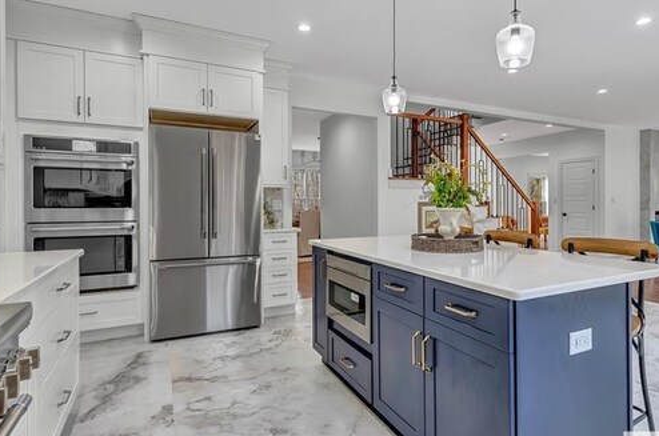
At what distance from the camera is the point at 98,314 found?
11.6ft

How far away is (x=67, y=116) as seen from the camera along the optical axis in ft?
11.2

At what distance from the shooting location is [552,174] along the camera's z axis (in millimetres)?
8955

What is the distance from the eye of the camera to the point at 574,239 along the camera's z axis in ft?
6.86

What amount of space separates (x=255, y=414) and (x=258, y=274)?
1.67 m

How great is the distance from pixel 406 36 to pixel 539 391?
3.29 metres

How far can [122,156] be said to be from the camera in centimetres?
354

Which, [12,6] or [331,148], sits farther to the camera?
[331,148]

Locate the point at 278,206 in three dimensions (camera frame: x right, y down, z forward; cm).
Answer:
(-55, -14, 457)

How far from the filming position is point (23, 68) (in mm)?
3326

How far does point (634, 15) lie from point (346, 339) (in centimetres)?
351

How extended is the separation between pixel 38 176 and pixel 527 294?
363 centimetres

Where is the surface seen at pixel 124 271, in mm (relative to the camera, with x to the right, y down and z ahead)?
(-1711, 446, 3608)

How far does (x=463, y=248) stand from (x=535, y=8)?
89.4 inches

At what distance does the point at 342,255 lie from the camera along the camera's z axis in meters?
2.53

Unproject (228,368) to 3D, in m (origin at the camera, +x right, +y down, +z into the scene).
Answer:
(-0.70, 1.07, 3.00)

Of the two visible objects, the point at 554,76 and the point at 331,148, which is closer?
the point at 554,76

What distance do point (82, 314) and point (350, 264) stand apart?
243 centimetres

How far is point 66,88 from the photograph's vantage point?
3433mm

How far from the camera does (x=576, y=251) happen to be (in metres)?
2.07

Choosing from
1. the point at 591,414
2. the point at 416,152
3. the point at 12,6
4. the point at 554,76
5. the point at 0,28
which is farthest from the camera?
the point at 416,152

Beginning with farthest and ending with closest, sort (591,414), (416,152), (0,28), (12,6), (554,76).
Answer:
(416,152)
(554,76)
(12,6)
(0,28)
(591,414)

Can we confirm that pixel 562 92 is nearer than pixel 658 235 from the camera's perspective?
Yes
